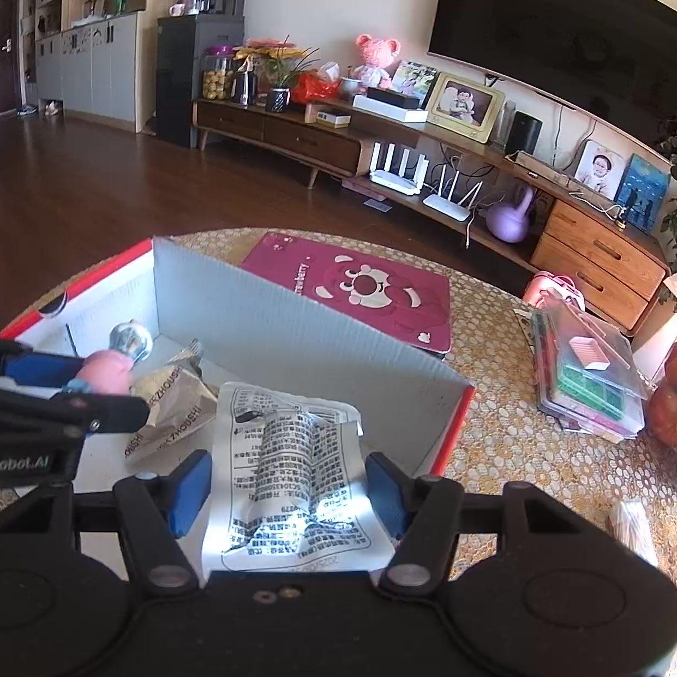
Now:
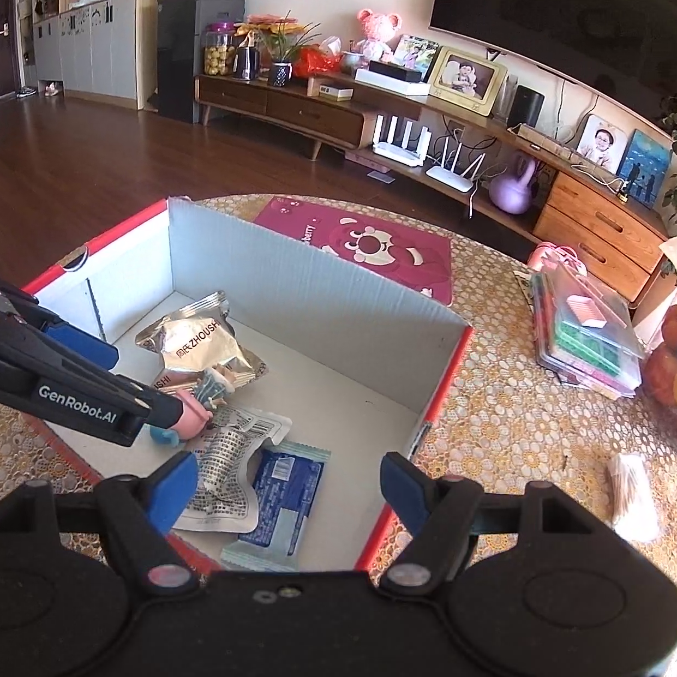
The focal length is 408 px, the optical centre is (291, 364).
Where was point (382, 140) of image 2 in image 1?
[379, 168]
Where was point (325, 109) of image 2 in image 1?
[323, 136]
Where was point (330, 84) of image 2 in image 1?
[328, 110]
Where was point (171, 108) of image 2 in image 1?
[169, 132]
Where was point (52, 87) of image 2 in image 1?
[52, 106]
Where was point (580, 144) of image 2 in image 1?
[578, 171]
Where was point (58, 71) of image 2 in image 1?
[58, 90]
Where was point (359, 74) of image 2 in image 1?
[357, 100]
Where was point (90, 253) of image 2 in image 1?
[69, 298]
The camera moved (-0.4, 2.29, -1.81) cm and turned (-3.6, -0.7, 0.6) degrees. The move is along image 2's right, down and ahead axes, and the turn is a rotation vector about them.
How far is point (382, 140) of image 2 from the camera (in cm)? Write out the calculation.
In image 1: (379, 168)
Lens distortion: too large to triangulate
Depth ≈ 167.8 cm
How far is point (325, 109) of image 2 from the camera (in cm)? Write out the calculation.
In image 1: (323, 136)
Lens distortion: too large to triangulate
Depth ≈ 161.2 cm
